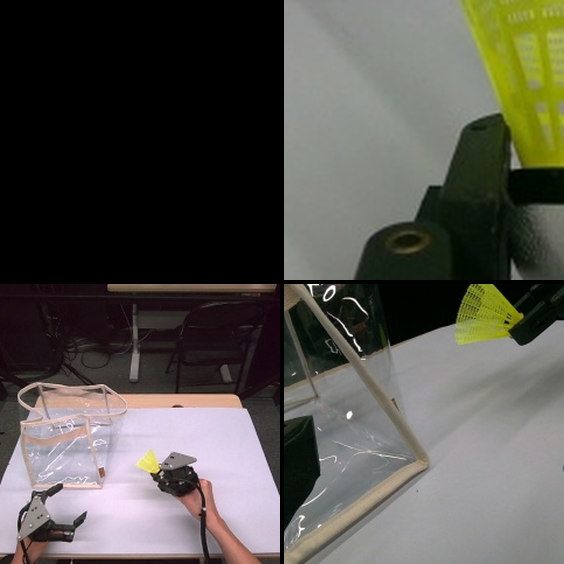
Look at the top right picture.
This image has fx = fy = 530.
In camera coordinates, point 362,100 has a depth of 19.5cm.
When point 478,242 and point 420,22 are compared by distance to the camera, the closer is point 478,242.
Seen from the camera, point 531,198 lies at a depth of 8.2cm.
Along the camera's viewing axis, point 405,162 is 18.1cm out.
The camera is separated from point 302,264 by 16.4cm.
